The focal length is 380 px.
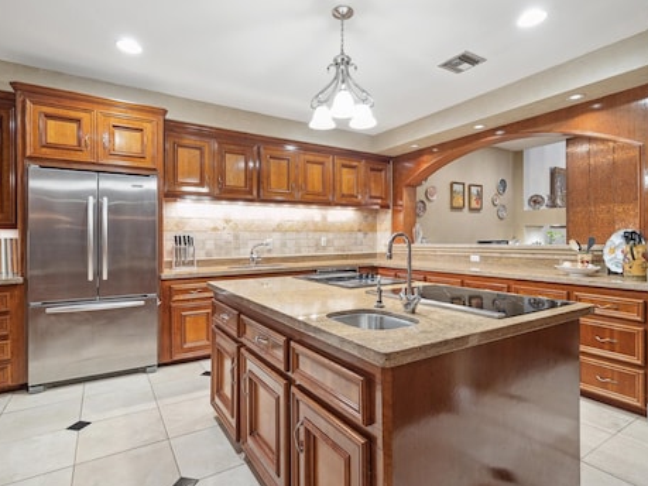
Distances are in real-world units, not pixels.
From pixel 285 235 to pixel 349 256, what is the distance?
3.41 feet

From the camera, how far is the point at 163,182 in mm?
3589

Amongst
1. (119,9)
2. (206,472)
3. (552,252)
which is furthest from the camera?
(552,252)

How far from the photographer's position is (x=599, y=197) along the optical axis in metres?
4.69

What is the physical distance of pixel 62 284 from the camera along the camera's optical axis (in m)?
3.04

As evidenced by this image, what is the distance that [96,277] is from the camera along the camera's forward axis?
3166 millimetres

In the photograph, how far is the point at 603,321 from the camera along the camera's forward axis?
2710mm

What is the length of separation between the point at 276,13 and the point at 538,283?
277 centimetres

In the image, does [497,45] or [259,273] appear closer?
[497,45]

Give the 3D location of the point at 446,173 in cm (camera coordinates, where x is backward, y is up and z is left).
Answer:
(-673, 121, -213)

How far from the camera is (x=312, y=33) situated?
2746 millimetres

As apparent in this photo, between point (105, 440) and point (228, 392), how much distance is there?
819 mm

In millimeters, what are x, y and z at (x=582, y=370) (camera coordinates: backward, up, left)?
(-2858, -957, -1923)

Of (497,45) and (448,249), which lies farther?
(448,249)

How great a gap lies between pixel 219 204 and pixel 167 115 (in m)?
1.05

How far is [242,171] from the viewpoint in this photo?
4193mm

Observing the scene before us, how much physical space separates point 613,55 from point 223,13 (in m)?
2.80

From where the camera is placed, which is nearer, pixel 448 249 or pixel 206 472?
pixel 206 472

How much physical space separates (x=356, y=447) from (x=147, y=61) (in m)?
3.28

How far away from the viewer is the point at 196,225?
13.8 feet

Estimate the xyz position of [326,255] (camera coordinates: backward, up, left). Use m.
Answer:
(-5.22, -0.17, -0.03)

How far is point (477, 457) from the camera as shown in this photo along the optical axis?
126 centimetres

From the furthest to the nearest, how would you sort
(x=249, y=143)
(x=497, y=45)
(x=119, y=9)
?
1. (x=249, y=143)
2. (x=497, y=45)
3. (x=119, y=9)
